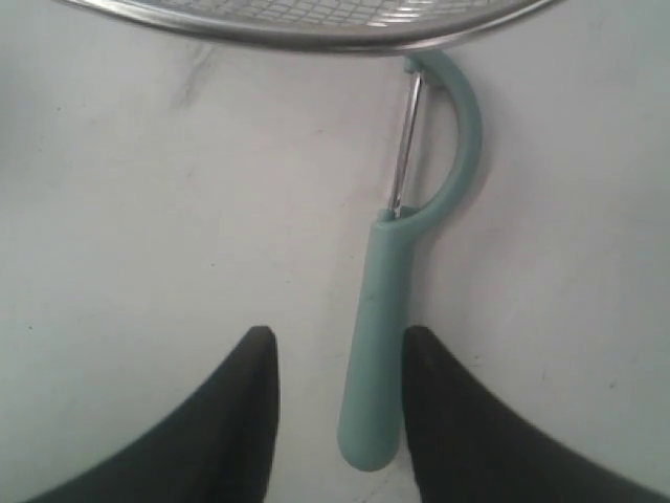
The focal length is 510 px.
(1) How far is the spot at pixel [517, 172] from me, looking through this camera (m)? No need to be exact.
Solution: 0.19 meters.
(2) Find the distance between the spot at pixel [93, 104] and the camera. Report lengths in m. No need to be exact.
Solution: The depth is 0.20 meters.
(3) Could you tell me how far apart the spot at pixel [232, 78] and the spot at pixel [509, 112] really are (m)? No need to be exact.
Solution: Straight line: 0.10 meters.
